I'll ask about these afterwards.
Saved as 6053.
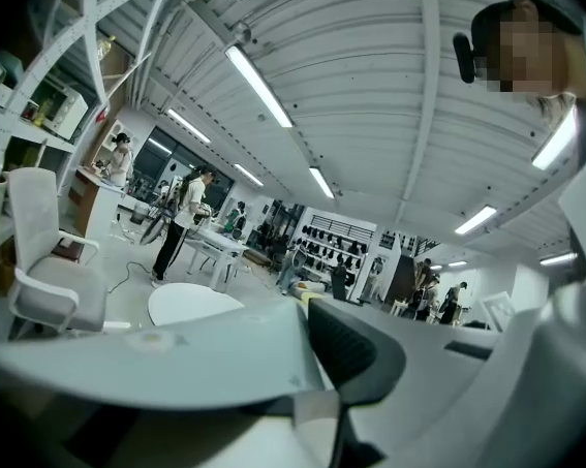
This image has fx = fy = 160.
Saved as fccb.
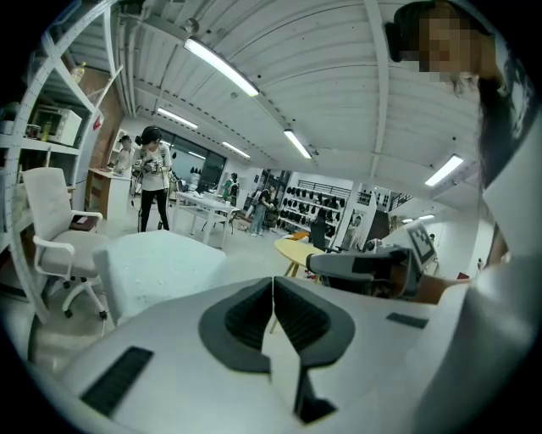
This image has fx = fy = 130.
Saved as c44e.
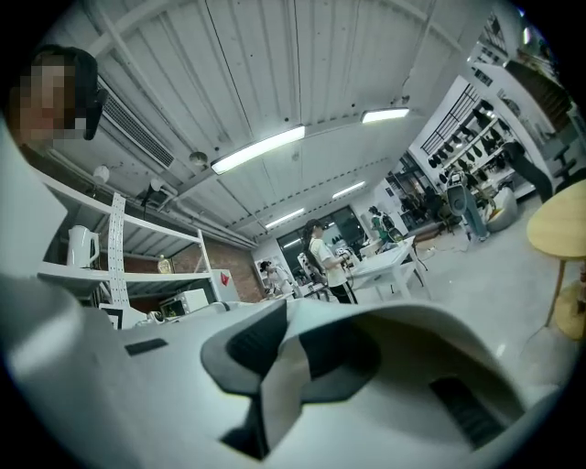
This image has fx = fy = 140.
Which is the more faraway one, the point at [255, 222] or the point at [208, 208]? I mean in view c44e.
The point at [255, 222].
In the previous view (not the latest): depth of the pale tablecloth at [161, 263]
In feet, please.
About 1.3 feet.
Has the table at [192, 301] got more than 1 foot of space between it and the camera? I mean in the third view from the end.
Yep.
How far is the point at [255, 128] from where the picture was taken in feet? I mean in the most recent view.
About 5.1 feet.
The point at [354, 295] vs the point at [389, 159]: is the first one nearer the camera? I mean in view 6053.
Nope.
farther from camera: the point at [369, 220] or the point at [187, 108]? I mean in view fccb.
The point at [369, 220].
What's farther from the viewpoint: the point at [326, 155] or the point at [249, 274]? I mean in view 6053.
The point at [249, 274].
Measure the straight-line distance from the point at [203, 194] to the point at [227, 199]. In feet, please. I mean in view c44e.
About 1.8 feet.
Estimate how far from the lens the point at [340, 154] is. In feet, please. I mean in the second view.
About 10.0 feet.
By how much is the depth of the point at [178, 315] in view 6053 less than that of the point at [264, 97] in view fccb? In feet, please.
4.5 feet.
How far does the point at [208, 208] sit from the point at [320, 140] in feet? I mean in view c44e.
About 8.5 feet.
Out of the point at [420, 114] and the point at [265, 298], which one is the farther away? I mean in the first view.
The point at [265, 298].
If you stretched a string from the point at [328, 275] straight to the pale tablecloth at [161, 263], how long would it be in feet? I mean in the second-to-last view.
About 2.0 feet.
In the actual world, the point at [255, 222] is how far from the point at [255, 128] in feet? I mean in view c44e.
About 8.5 feet.
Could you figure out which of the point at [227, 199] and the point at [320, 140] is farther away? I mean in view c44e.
The point at [227, 199].
